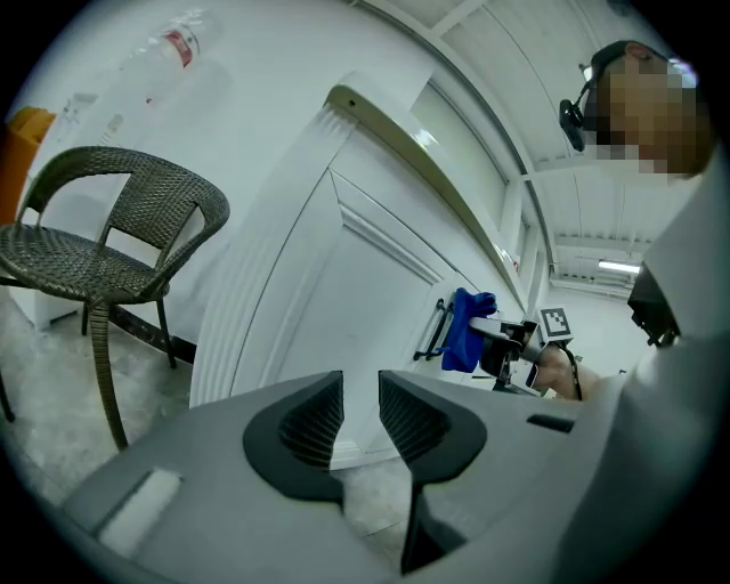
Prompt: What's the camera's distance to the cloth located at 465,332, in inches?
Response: 11.4 in

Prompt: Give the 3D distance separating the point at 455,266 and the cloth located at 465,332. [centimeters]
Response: 13.0 cm

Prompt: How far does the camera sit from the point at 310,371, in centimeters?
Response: 21.8 cm

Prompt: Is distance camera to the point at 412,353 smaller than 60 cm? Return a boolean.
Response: true

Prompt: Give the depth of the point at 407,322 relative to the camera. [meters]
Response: 0.284 m

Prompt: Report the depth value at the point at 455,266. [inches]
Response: 12.5 in

